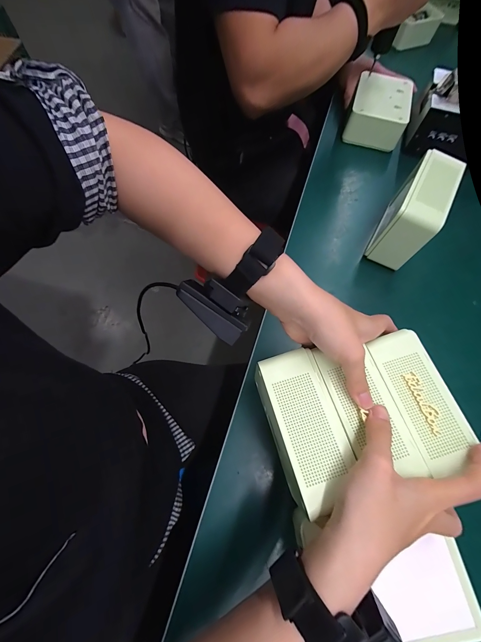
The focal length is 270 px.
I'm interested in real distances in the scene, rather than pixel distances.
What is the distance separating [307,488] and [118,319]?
111.1 centimetres

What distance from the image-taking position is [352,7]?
39.5 centimetres

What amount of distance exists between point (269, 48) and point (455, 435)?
521mm

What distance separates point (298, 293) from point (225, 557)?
28.6 centimetres

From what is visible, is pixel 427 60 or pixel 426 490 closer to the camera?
pixel 426 490

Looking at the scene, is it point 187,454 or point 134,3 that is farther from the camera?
point 134,3

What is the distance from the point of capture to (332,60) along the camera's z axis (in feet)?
1.351

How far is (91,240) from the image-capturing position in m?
1.307

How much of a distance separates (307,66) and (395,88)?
250 mm

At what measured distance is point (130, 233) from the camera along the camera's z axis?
4.447 ft

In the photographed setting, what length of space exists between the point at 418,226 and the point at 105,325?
1138mm

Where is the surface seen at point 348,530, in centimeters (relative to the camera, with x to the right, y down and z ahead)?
(7.2, 13.9, 17.7)

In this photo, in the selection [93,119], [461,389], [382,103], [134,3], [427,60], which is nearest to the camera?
[93,119]

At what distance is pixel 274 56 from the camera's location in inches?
14.94

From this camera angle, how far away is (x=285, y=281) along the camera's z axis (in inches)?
8.83

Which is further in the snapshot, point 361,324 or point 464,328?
point 464,328

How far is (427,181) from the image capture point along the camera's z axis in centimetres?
35.3

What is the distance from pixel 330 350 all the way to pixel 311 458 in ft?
0.311

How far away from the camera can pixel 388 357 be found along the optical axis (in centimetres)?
26.1

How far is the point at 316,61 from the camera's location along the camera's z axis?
403mm

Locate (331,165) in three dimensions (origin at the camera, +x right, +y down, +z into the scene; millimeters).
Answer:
(182, -309, 529)

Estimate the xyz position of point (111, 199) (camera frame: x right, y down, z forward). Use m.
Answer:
(-0.109, -0.102, 0.224)

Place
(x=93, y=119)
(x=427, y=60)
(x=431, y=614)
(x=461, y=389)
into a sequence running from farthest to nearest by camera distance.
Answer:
(x=427, y=60)
(x=461, y=389)
(x=431, y=614)
(x=93, y=119)
